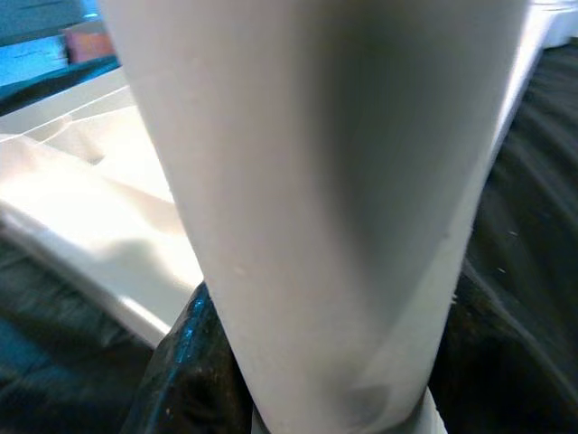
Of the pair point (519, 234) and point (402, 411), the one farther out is point (519, 234).
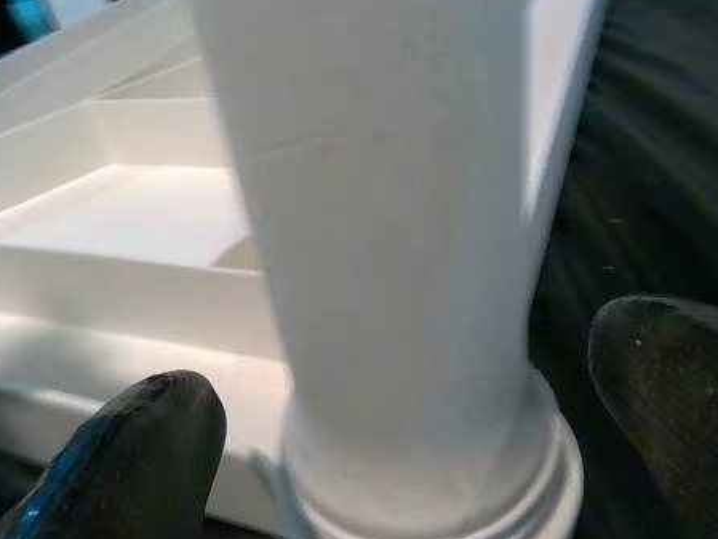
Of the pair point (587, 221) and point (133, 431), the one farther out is point (587, 221).
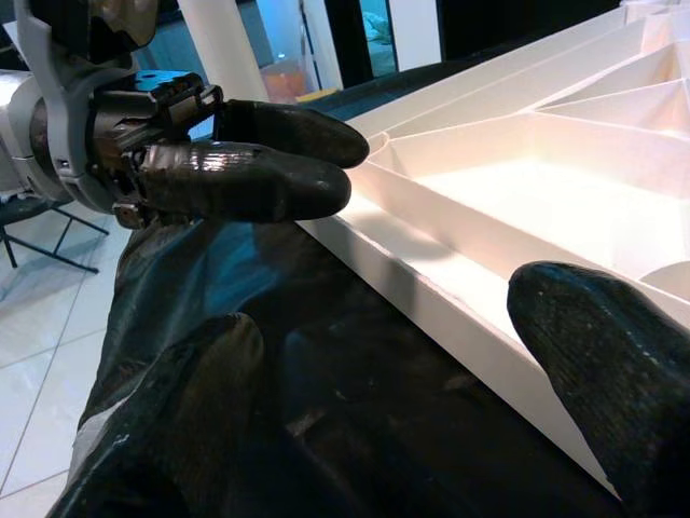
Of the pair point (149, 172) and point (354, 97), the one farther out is point (354, 97).
